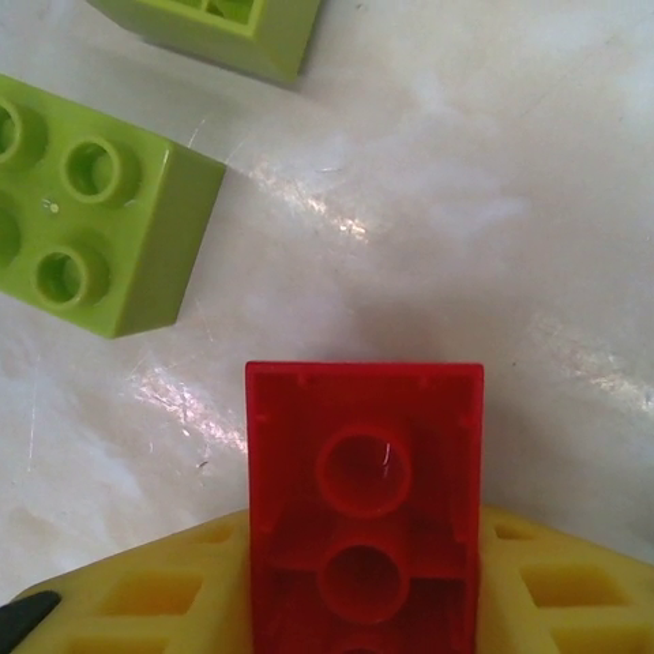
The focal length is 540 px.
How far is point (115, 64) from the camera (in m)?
0.10
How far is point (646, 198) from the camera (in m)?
0.08
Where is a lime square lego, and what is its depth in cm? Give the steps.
Position in the image: (70, 205)
Edges: (37, 305), (109, 116)
Span in pixels = sqrt((109 - 37)^2 + (305 - 116)^2) = 202 px
Actual span: about 3.0 cm
Distance from the camera = focal length * actual span / span in pixels = 540 * 3.0 / 202 = 8.0 cm
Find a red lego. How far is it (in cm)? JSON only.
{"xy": [367, 492], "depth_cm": 7.6}
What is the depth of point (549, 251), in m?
0.09
